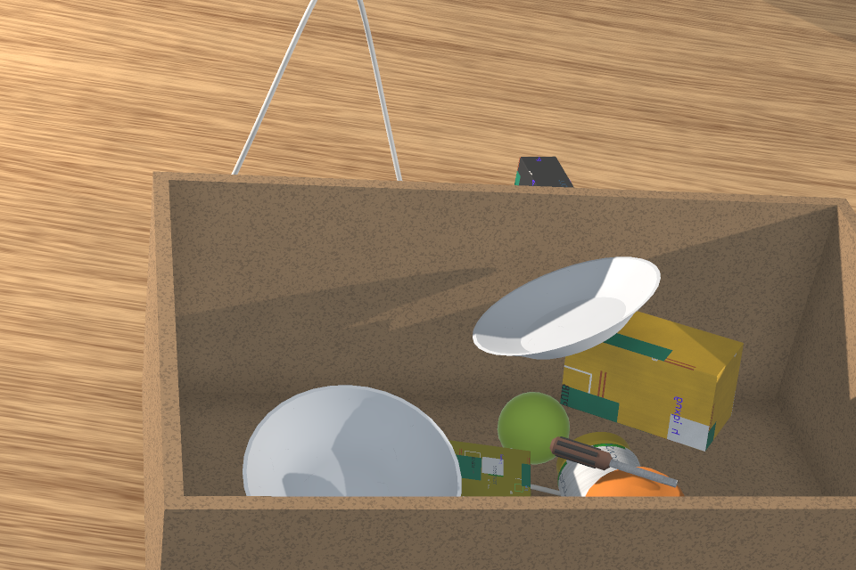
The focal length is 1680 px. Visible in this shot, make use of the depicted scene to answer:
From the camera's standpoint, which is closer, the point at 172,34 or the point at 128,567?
the point at 128,567

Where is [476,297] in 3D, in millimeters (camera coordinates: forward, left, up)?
(1462, -42, -11)

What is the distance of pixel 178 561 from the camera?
1060 millimetres

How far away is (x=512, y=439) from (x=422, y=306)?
15.3 cm

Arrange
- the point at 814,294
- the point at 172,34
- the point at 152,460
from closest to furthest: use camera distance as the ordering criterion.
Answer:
the point at 152,460, the point at 814,294, the point at 172,34

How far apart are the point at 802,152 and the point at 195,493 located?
960 millimetres

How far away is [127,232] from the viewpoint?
1.673 m

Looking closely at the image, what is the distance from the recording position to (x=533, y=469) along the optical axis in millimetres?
1451

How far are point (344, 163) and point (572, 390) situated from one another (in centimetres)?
54.4

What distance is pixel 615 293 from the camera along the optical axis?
1.387 m

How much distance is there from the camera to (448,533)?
108.1 centimetres

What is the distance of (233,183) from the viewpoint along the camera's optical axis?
4.457ft

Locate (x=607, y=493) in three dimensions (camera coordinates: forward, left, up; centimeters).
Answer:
(122.9, -13.1, -15.3)

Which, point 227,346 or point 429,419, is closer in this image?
point 429,419

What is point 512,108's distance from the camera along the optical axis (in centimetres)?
200.1

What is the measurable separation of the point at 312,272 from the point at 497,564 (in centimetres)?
39.8

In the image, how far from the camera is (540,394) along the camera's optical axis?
54.92 inches
